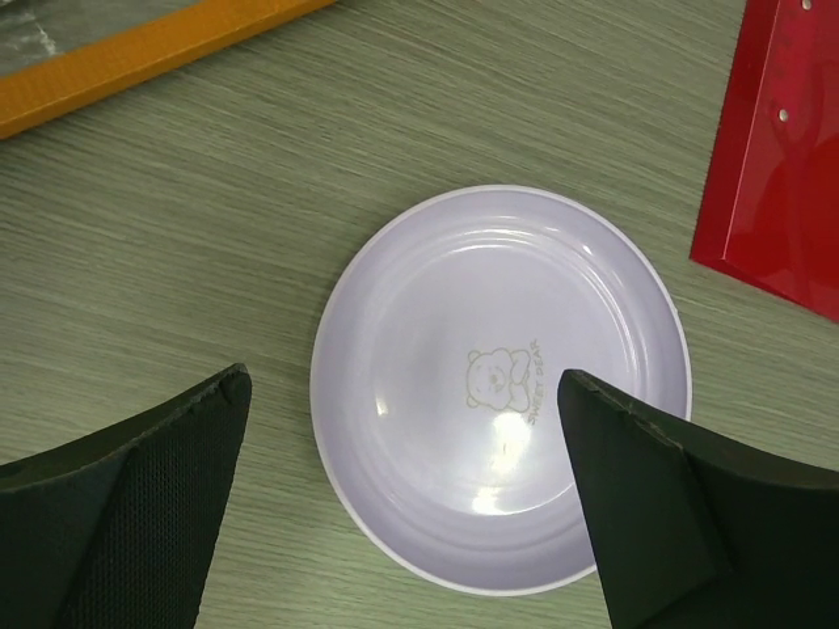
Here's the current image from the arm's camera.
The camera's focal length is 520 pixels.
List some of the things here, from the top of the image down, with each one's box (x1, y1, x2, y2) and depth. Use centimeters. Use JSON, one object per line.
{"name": "orange-edged tray", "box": [0, 0, 336, 139], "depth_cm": 21.6}
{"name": "white plate", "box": [311, 186, 691, 595], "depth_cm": 26.7}

